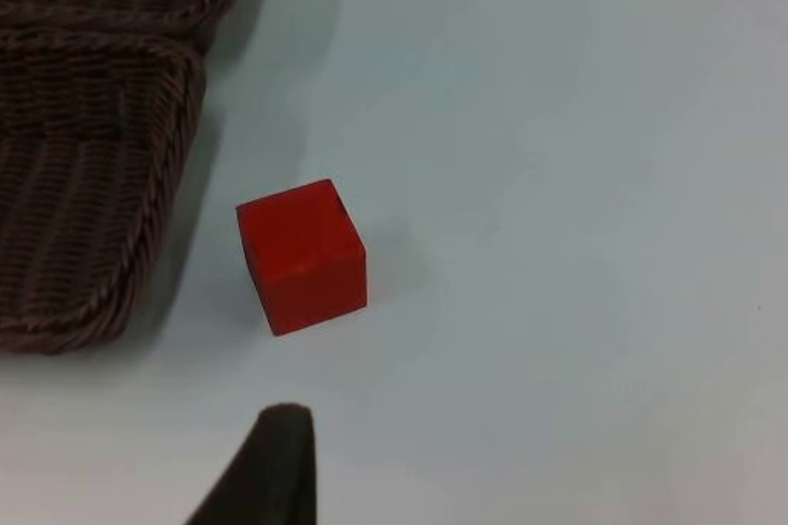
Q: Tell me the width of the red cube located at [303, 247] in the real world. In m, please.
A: The red cube located at [303, 247] has a width of 0.052 meters.
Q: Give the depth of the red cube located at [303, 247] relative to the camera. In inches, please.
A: Relative to the camera, the red cube located at [303, 247] sits at a depth of 17.0 inches.
